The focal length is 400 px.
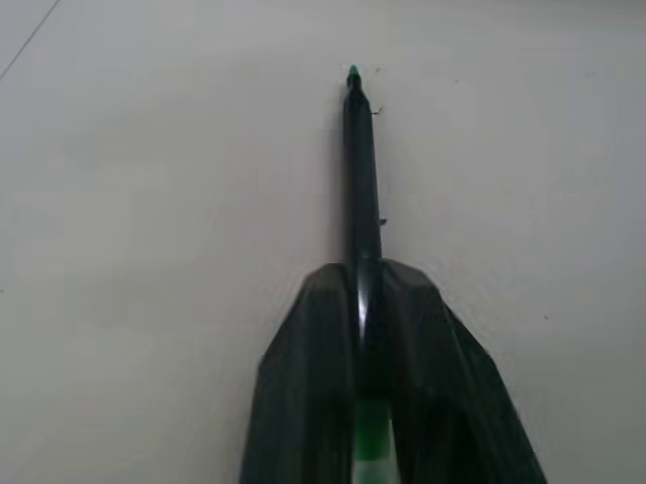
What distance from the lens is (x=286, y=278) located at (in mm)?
100

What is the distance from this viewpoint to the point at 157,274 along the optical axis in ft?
0.342

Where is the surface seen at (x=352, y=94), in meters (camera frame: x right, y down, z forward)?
(0.008, -0.045, 0.117)

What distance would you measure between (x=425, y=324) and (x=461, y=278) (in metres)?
0.036

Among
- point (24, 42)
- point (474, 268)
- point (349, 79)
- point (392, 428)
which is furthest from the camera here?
point (24, 42)

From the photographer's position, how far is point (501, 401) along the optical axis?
60mm

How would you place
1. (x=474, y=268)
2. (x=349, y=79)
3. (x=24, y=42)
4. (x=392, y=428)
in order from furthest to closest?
(x=24, y=42) > (x=349, y=79) > (x=474, y=268) > (x=392, y=428)

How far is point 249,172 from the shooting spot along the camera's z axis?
0.117 meters

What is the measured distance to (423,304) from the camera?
2.81 inches

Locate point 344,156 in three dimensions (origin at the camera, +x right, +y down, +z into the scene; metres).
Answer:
(0.006, -0.025, 0.111)

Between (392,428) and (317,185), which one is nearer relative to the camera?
(392,428)

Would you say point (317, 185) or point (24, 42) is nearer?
point (317, 185)

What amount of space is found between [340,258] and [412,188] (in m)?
0.028

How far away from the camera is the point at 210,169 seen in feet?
0.392

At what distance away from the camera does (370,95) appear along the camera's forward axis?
0.126 metres

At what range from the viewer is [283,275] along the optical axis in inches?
3.97

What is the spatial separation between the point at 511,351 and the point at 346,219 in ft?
0.161

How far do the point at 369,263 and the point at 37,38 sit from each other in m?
0.178

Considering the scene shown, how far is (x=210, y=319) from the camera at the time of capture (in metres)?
0.096

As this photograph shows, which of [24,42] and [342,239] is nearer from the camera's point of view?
[342,239]

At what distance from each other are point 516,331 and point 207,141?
10.2 centimetres

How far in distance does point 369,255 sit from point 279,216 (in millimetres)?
30

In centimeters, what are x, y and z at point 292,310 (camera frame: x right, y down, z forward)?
(-0.6, 1.2, 7.5)
